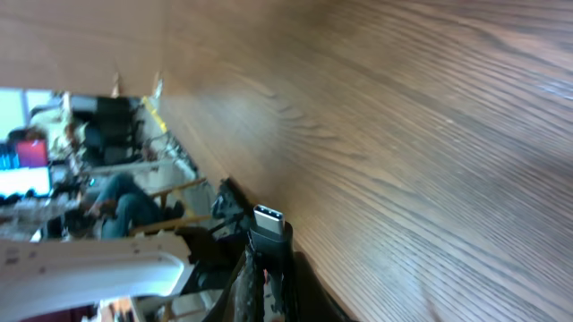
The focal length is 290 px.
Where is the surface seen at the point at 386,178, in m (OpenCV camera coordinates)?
(0.116, 0.021, 0.330)

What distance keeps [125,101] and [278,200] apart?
381.6 centimetres

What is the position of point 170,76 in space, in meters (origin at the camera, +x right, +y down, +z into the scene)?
(-0.292, -0.215, 0.746)

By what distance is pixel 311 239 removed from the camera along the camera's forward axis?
1.411ft

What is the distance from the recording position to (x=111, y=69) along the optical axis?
0.721m

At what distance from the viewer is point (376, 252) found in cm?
35.0

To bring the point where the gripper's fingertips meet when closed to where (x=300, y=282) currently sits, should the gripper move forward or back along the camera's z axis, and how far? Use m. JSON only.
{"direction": "back", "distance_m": 0.024}

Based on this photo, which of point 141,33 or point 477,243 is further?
point 141,33

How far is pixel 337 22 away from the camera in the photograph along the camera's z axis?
0.354 m

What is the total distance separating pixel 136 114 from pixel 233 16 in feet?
12.050

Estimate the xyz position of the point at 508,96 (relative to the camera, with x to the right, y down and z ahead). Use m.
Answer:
(0.186, -0.053, 0.239)

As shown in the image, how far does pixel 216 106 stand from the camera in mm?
589

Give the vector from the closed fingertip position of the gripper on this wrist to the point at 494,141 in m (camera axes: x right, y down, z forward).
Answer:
(0.183, -0.051, 0.155)

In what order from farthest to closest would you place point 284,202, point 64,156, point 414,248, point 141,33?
point 64,156 > point 141,33 > point 284,202 > point 414,248

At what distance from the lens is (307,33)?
15.42 inches

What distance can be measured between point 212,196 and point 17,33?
72.72 inches

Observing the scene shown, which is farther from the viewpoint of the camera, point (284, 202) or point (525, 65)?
point (284, 202)

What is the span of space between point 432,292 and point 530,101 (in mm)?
205

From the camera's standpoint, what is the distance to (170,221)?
2007 mm

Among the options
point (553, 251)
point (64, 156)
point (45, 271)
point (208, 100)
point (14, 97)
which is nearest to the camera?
point (553, 251)

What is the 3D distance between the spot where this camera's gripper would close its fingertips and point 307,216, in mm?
342

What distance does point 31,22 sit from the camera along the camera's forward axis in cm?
59.0

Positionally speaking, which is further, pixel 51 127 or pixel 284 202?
pixel 51 127

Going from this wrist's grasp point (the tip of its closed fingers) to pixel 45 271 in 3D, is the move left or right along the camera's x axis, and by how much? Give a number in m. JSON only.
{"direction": "left", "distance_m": 0.208}

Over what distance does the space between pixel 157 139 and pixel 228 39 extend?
3.054 m

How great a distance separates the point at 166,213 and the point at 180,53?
5.365 ft

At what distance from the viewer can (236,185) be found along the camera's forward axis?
0.565 meters
